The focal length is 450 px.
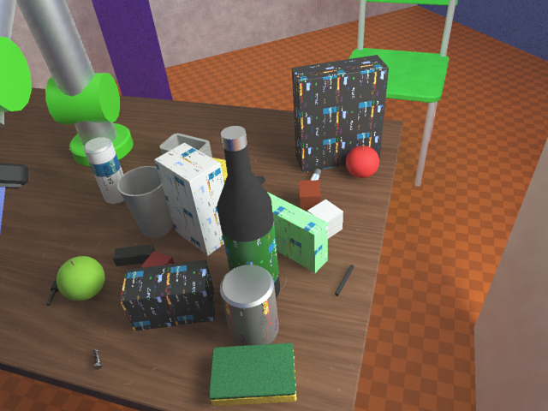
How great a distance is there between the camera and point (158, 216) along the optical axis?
32.19 inches

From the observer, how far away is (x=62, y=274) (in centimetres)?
71.6

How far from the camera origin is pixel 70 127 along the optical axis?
1187 millimetres

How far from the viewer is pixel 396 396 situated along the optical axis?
1378 mm

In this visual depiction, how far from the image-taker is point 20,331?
28.19 inches

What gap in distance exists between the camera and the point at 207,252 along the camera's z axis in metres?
0.803

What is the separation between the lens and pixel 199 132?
112.3cm

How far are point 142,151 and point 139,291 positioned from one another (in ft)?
1.634

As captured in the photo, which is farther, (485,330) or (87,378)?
(485,330)

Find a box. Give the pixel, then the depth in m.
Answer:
(168, 295), 0.654 m

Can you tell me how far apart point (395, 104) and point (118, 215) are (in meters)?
2.120

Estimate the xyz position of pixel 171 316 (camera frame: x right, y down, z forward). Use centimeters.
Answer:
(-15.5, 16.8, 68.6)

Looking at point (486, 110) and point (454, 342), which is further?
point (486, 110)

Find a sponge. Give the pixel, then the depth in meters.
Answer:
[253, 374], 0.607 meters

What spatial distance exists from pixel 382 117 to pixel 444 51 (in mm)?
1353

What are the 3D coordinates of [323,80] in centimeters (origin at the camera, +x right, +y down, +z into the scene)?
(9.1, -23.0, 83.9)

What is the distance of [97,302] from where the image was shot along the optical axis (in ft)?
2.455

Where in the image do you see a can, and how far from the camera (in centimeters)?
(250, 305), 59.1 centimeters

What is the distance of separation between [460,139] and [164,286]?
208.6 centimetres

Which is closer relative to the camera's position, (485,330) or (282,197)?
(282,197)
